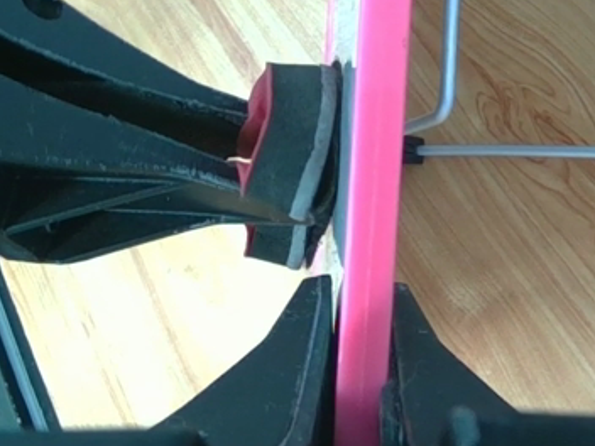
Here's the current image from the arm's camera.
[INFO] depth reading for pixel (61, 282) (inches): 21
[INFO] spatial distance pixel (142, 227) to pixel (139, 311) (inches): 11
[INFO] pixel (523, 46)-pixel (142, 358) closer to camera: pixel (523, 46)
